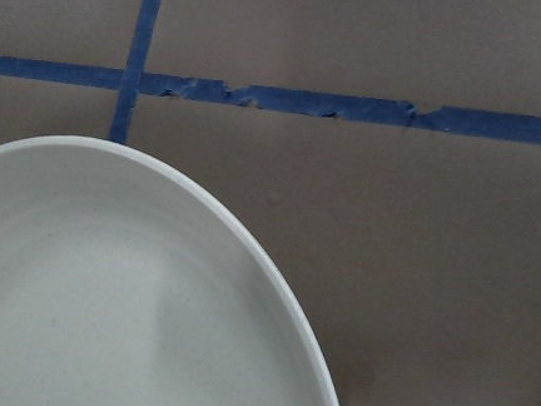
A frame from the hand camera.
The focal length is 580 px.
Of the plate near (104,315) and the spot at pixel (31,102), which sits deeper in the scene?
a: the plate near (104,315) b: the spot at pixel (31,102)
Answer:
b
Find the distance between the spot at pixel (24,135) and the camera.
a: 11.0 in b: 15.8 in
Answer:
a
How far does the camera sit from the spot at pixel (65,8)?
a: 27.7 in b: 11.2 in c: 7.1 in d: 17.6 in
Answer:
b
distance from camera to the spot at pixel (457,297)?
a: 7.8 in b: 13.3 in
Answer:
a
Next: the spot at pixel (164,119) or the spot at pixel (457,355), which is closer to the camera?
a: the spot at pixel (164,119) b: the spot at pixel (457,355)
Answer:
b
